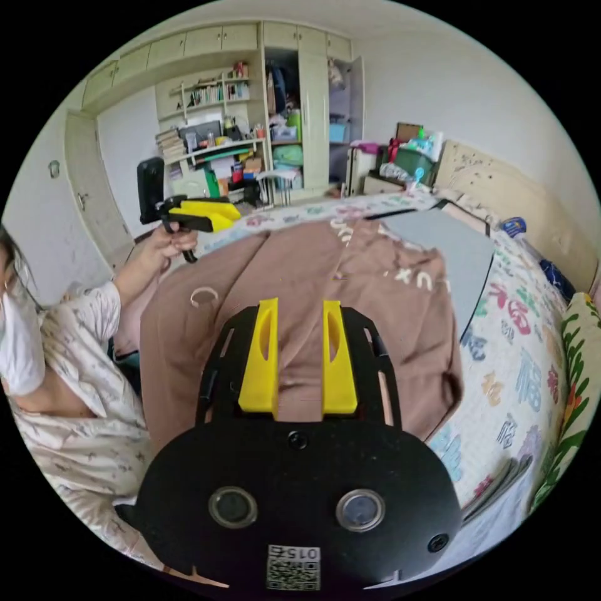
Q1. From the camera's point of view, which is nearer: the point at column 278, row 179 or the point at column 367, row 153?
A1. The point at column 367, row 153

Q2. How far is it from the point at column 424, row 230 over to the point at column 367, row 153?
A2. 2356 mm

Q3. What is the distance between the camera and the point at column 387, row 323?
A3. 385 mm

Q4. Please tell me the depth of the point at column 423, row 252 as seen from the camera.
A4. 586 mm

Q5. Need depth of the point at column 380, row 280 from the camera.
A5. 487 mm

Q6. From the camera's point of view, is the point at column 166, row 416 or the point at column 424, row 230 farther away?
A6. The point at column 424, row 230

